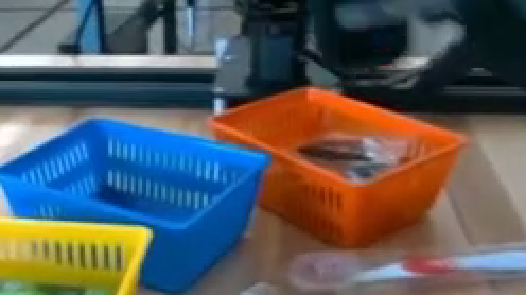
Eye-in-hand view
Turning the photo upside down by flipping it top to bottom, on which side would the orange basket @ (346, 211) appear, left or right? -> right
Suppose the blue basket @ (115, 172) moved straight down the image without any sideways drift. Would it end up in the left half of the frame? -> yes
